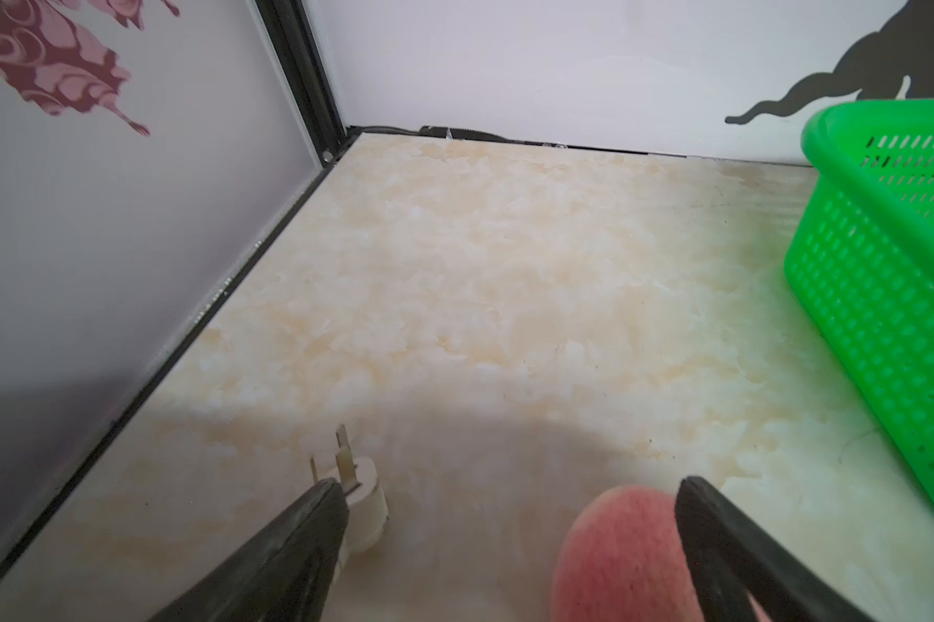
How far is the white plug at pixel (x=359, y=499) laterally from where the fingertips are? A rough figure will do.
6 cm left to line up with the white plug at pixel (x=359, y=499).
Need to know: does aligning with the pink peach at pixel (x=614, y=560) require a leftward move of the jaws?
No
how far is the white plug at pixel (x=359, y=499) in front of gripper along the direction its pointing
A rough figure will do.
Still 3 cm.
need the TCP aimed at the pink peach at pixel (x=614, y=560), camera frame up or down?
That's a move down.
